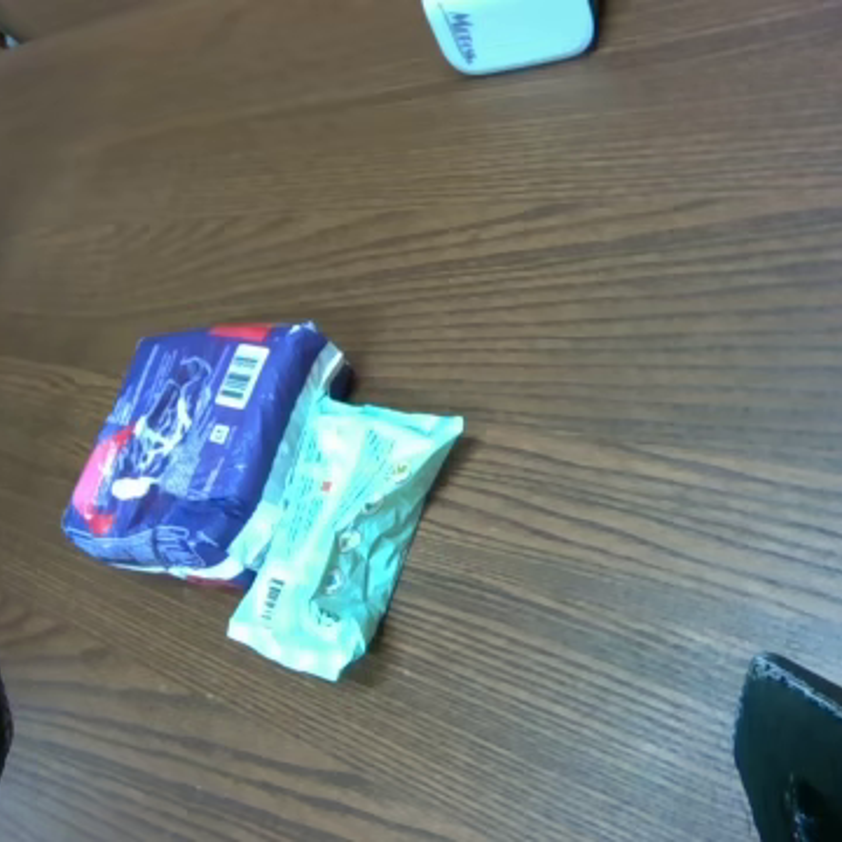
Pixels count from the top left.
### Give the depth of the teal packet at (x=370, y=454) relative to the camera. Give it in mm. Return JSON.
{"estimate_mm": 341}

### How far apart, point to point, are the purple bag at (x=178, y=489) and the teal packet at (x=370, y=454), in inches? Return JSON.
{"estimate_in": 3.7}

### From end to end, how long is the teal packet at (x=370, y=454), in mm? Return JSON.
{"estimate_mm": 122}

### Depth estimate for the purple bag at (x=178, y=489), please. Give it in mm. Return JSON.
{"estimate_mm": 358}

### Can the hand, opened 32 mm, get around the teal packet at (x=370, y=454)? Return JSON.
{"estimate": false}

